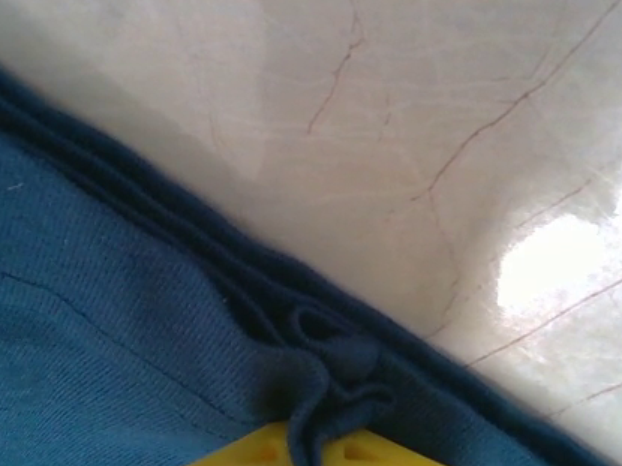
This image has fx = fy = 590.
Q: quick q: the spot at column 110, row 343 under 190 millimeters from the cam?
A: Yep
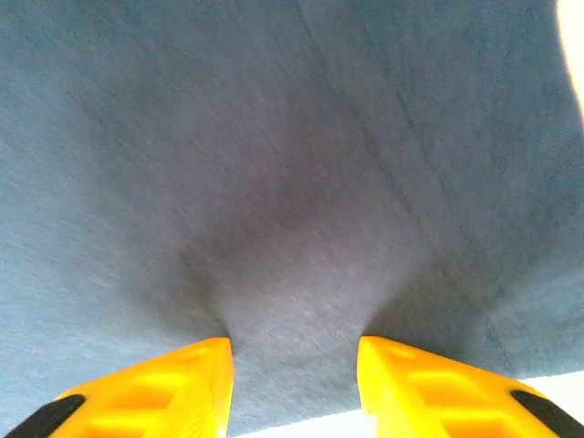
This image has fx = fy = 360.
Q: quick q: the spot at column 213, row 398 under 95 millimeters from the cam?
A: Yep
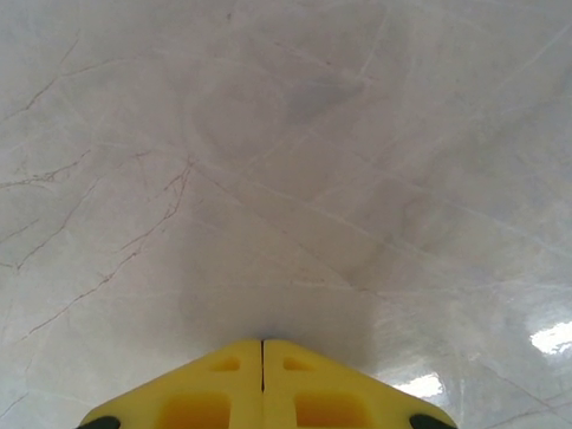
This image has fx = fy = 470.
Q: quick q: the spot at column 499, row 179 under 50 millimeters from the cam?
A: Nope
